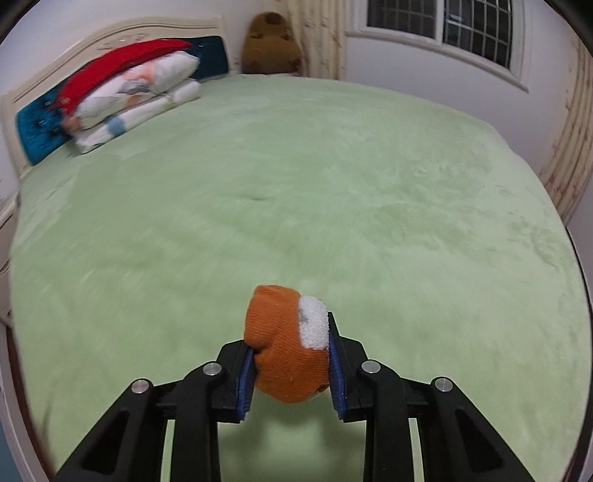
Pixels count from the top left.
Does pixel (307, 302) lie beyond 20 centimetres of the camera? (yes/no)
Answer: No
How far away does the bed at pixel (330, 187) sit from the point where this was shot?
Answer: 32.2 centimetres
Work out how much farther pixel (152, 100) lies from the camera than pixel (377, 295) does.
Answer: 63.8 centimetres
